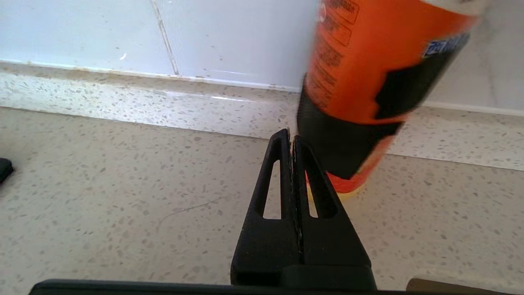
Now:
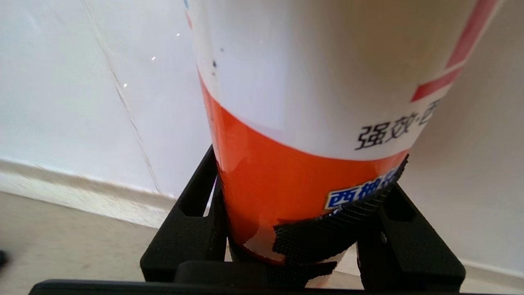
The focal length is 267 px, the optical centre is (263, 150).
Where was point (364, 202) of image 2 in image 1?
on the gripper
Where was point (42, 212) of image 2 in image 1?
[44, 122]
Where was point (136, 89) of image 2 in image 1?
out of view
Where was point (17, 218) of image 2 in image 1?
[17, 129]
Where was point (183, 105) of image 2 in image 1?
out of view
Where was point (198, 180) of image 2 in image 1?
on the gripper
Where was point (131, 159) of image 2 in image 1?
[137, 23]
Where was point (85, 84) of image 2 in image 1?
out of view
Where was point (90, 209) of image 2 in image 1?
[98, 112]
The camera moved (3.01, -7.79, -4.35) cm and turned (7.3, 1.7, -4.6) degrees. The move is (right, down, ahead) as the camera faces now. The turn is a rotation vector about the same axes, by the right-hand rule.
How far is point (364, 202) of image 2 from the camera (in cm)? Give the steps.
Match in image 1: it moves with the camera, so can't triangulate
Depth ≈ 7.4 cm
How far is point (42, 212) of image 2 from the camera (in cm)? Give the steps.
Match in image 1: (44, 122)
Lens distortion: small
With the camera's turn undone = (44, 122) rotated by (-7.3, -1.7, 4.6) degrees = (34, 138)
Parallax in y = 138 − 212 = -74 px
Pixels from centre = 138 − 150 = -12 px
Depth = (focal length × move down − pixels from centre × move ahead) / parallax = (267 × (-7.79) − (-12) × (-4.35)) / (-74) = (-2079.93 − 52.2) / (-74) = -2132.13 / (-74) = 28.8 cm
